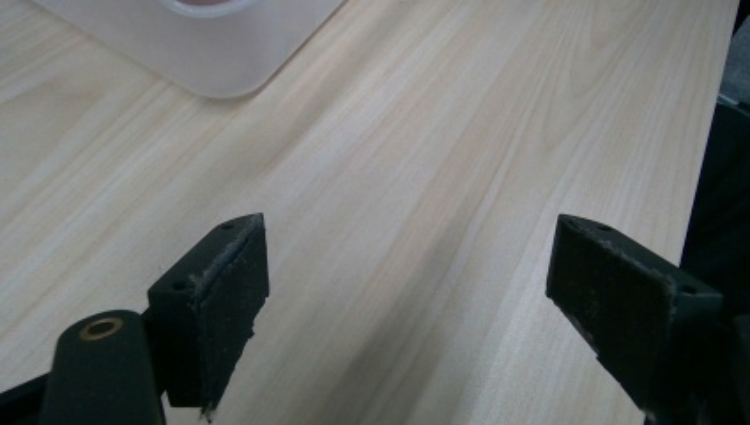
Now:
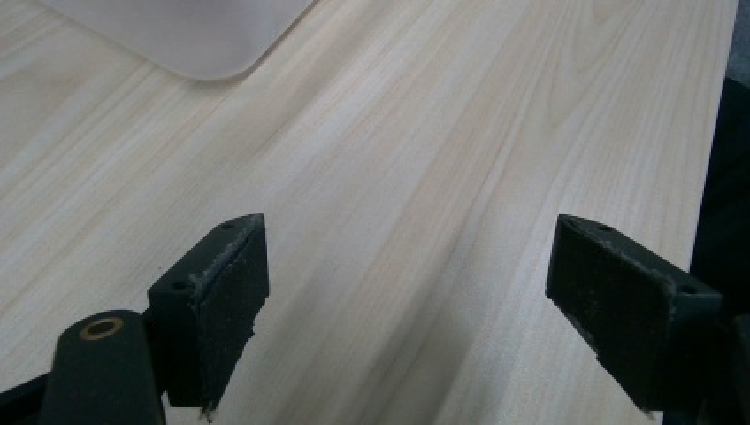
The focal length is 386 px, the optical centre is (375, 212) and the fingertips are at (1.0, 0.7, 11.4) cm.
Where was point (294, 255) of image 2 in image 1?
[297, 268]
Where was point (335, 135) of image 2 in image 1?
[339, 153]
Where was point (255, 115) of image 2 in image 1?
[264, 133]
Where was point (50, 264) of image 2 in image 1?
[69, 270]
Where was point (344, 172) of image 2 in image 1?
[346, 190]
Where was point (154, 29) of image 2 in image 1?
[170, 47]
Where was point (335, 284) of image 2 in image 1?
[335, 296]
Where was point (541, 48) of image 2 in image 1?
[539, 72]
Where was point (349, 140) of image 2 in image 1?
[352, 159]
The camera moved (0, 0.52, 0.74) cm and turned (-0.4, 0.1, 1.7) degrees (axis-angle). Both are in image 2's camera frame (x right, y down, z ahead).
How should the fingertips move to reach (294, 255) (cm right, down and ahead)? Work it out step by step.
Match in image 1: (297, 268)
Lens distortion: small
Without the rotation = (297, 268) rotated by (0.4, -0.1, -1.7) degrees = (298, 268)
Shift in y = 268 - 255 = 13 px
Pixels from centre = 268 - 212 = 56 px
Depth = (focal length × move down - pixels from centre × move ahead) / shift = (386 × 0.52 - 56 × 0.74) / 13 = (200.72 - 41.44) / 13 = 159.28 / 13 = 12.3 cm
Right of the camera = (x - centre x) × depth / focal length = (294 - 375) × 12.3 / 386 = -2.6 cm
Down from the camera = (y - centre y) × depth / focal length = (255 - 212) × 12.3 / 386 = 1.4 cm
From the fingertips = (right, down, depth) - fingertips = (-2.6, 1.4, 12.3) - (1.0, 0.7, 11.4) = (-3.6, 0.7, 0.9) cm
Between the fingers? maybe
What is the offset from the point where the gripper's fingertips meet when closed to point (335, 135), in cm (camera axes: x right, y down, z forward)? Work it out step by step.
Match in image 1: (339, 153)
Lens distortion: small
Without the rotation = (339, 153) rotated by (0.4, -0.1, -1.7) degrees = (337, 151)
Shift in y = 151 - 135 = 16 px
Pixels from centre = 151 - 212 = -61 px
Depth = (focal length × move down - pixels from centre × move ahead) / shift = (386 × 0.52 - (-61) × 0.74) / 16 = (200.72 - (-45.14)) / 16 = 245.86 / 16 = 15.4 cm
Right of the camera = (x - centre x) × depth / focal length = (335 - 375) × 15.4 / 386 = -1.6 cm
Down from the camera = (y - centre y) × depth / focal length = (135 - 212) × 15.4 / 386 = -3.1 cm
From the fingertips = (right, down, depth) - fingertips = (-1.6, -3.1, 15.4) - (1.0, 0.7, 11.4) = (-2.6, -3.8, 4.0) cm
Between the fingers? no
